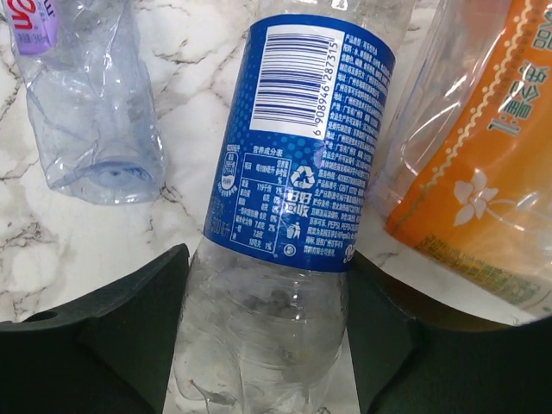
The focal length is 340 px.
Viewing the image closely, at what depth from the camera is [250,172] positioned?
4.38 inches

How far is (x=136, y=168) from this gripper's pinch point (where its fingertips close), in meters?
0.069

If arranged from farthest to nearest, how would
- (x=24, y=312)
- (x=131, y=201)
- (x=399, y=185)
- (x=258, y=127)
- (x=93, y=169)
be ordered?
(x=24, y=312), (x=131, y=201), (x=93, y=169), (x=258, y=127), (x=399, y=185)

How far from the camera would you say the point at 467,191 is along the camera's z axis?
82 mm

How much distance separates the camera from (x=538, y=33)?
7.5 centimetres

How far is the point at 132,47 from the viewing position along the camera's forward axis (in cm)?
18.1

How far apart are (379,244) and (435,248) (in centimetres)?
6.4

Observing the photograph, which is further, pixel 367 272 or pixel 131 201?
pixel 131 201

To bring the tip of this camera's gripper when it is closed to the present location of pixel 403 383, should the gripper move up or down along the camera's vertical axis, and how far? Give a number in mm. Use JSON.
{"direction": "down", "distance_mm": 18}

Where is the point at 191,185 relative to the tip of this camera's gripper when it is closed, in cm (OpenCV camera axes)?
(-3.8, -3.2, 2.5)

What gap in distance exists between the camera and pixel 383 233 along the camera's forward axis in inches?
6.00

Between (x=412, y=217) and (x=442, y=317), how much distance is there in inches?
1.06

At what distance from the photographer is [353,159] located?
11.2 cm

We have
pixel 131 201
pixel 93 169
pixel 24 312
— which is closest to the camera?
pixel 93 169

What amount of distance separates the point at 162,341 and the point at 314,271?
0.186ft

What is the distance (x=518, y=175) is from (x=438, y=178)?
1.8 centimetres

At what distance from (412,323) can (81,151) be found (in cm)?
15.4

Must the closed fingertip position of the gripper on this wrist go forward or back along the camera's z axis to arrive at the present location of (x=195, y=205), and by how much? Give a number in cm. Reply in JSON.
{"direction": "forward", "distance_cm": 2.4}

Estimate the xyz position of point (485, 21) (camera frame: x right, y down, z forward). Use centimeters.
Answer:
(4.8, -4.4, 7.8)

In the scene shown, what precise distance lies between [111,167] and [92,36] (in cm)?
9.2

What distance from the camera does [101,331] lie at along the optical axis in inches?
2.96

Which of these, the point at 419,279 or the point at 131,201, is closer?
the point at 419,279

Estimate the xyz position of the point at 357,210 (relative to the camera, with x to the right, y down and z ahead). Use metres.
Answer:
(0.028, 0.000, 0.119)

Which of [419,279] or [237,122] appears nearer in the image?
[237,122]

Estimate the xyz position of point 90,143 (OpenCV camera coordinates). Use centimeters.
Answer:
(-8.8, -3.2, 15.8)

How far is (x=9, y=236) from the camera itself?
202mm

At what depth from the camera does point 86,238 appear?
18.9 centimetres
